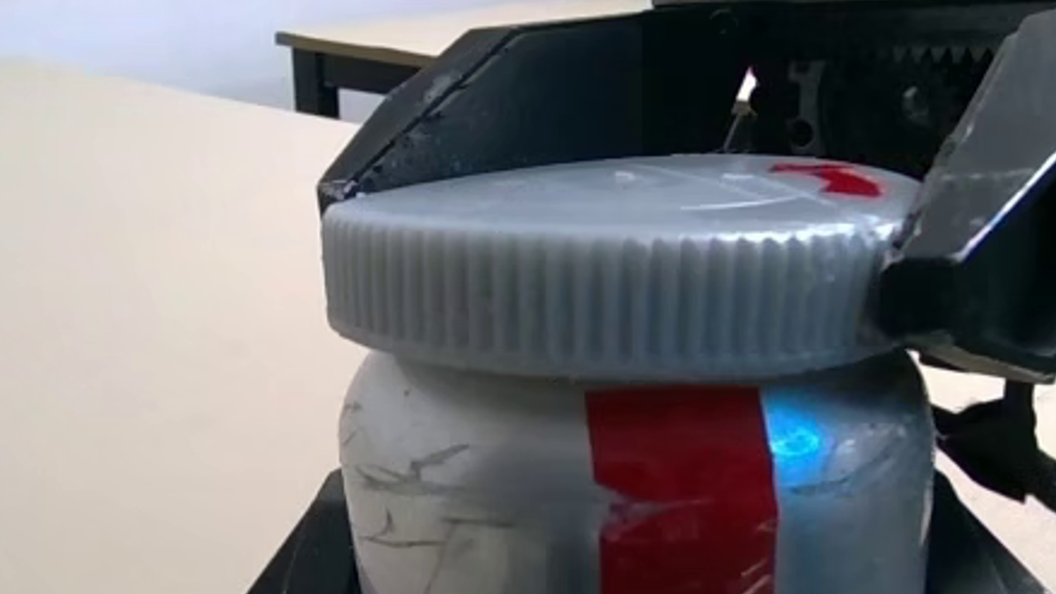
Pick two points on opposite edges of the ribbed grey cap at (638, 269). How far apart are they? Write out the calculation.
Real size ≈ 4.6 cm
Opposite edges: (326, 281), (881, 261)
Apparent size = √((881 - 326)² + (281 - 261)²) = 555 px
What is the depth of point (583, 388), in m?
0.073
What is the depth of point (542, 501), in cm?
7.1
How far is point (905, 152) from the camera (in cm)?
13.8
